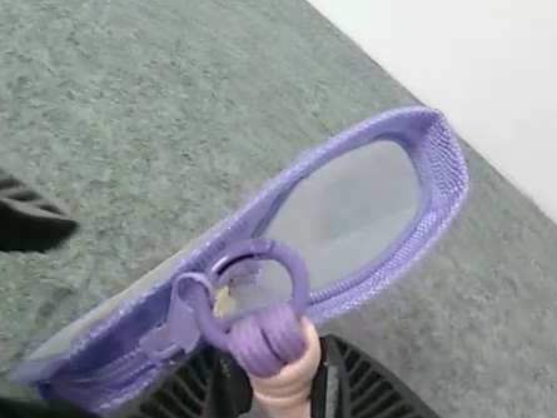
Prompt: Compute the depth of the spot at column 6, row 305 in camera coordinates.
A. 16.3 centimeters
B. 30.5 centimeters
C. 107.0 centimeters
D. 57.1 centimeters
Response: B. 30.5 centimeters

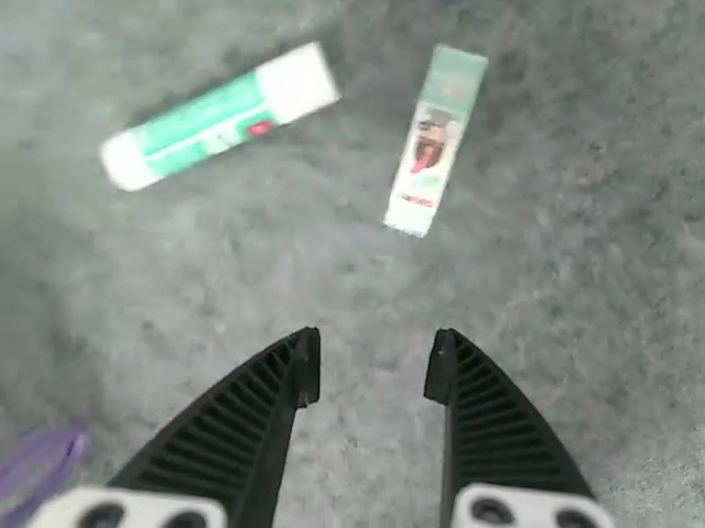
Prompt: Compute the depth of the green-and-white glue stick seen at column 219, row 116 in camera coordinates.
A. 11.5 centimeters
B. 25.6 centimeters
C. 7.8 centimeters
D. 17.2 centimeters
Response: D. 17.2 centimeters

